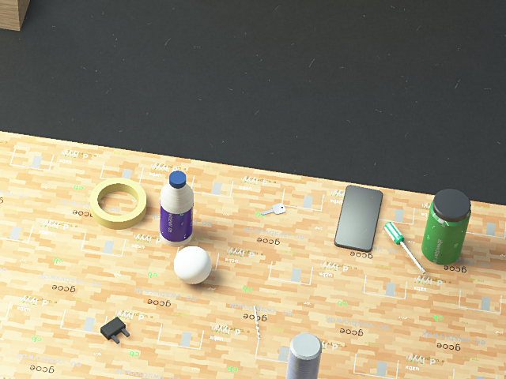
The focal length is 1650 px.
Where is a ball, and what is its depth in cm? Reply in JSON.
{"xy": [192, 264], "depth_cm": 288.7}
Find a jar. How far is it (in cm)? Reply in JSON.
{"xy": [446, 227], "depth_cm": 290.0}
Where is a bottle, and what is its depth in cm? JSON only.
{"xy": [176, 211], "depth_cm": 290.3}
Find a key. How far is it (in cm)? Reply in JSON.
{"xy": [275, 209], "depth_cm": 304.8}
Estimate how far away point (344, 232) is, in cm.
301.7
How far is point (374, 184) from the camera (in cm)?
398.9
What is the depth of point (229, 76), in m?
4.18
